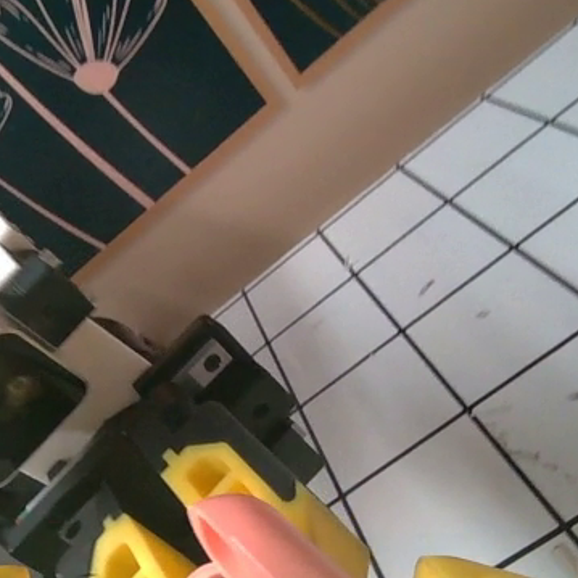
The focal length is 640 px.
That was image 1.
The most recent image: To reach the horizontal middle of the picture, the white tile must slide left.
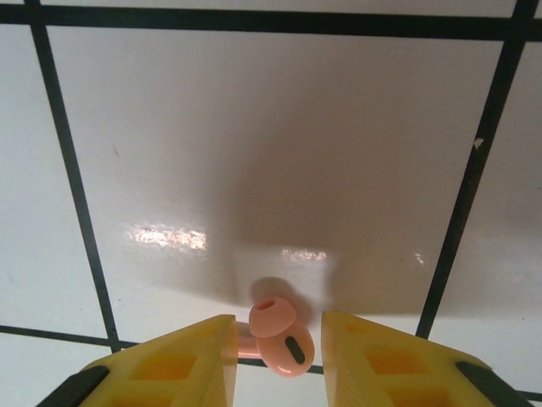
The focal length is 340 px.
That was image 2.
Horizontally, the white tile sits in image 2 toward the left.
